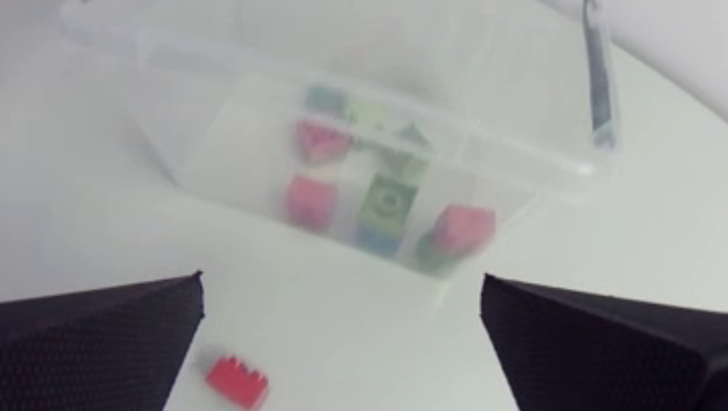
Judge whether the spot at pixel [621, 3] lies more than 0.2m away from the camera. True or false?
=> true
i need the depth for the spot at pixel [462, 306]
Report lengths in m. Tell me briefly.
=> The spot at pixel [462, 306] sits about 0.316m away.
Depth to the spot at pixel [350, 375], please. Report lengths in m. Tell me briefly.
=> It's about 0.284m away.
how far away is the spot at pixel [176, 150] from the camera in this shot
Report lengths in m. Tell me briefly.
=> Looks like 0.292m.
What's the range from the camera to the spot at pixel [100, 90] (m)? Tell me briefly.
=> 0.381m.
